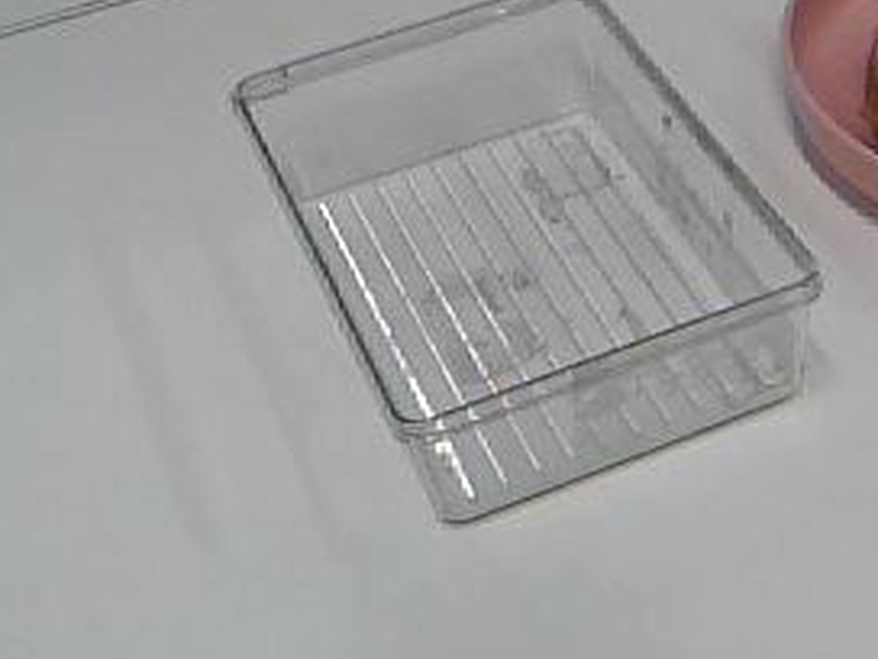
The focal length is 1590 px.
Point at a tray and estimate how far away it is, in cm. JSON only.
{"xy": [569, 292], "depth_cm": 54.1}
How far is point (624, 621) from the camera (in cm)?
44.8
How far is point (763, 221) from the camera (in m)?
0.488
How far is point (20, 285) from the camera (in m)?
0.560
